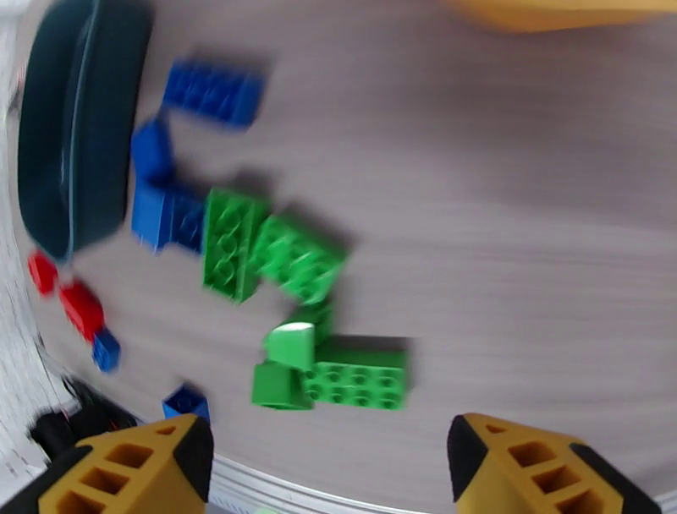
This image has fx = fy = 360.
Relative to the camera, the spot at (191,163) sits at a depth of 22 centimetres.
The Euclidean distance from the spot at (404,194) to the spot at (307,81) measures 8 centimetres.
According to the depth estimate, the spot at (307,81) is 18 centimetres from the camera.
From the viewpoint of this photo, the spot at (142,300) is 29 centimetres away.
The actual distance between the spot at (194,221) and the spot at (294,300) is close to 8 centimetres.
